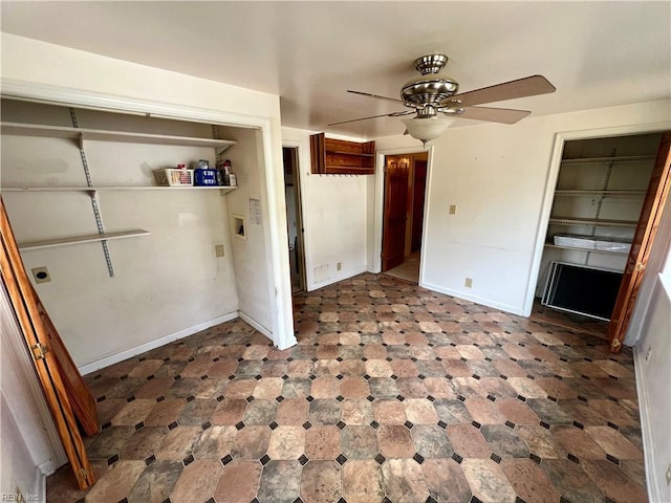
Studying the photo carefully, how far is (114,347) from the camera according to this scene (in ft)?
7.79

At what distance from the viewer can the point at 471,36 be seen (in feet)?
3.92

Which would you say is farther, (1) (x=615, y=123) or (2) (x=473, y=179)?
(2) (x=473, y=179)

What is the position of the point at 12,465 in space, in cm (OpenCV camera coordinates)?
(-146, 97, 121)

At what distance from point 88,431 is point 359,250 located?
3683 millimetres

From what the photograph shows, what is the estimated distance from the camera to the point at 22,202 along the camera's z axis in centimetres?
184

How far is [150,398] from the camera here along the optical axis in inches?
78.7

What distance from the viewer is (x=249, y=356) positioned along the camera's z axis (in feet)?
8.07

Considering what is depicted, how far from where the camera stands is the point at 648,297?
8.05 ft

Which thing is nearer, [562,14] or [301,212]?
[562,14]

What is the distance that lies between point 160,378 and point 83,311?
83cm

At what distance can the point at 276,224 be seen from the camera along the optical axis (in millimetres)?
2273

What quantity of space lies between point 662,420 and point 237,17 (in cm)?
289

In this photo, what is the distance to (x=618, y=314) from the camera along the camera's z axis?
2453 mm

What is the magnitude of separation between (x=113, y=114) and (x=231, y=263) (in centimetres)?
162

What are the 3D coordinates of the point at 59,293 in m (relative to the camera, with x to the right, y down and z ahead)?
(-2.13, 0.33, 2.06)

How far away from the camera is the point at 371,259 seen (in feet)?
15.3

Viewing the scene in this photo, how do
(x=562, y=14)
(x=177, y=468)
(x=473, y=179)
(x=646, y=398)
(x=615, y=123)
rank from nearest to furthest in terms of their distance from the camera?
(x=562, y=14) < (x=177, y=468) < (x=646, y=398) < (x=615, y=123) < (x=473, y=179)

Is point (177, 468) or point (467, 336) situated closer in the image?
point (177, 468)

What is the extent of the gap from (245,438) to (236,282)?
171cm

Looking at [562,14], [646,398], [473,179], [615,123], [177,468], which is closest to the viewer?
[562,14]

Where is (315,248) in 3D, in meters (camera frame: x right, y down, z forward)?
(-0.30, -0.04, 3.89)

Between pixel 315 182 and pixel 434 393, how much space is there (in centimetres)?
281
